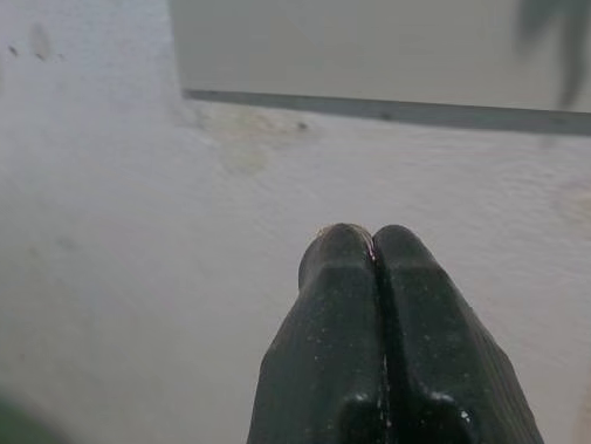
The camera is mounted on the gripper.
| depth to the surface at 329,234 | 9.3 cm |
| point-to-point distance the surface at 166,113–the surface at 35,11 | 13.5 cm |
| the surface at 467,70 depth value | 20.3 cm |
| the surface at 297,389 range from camera | 5.8 cm |
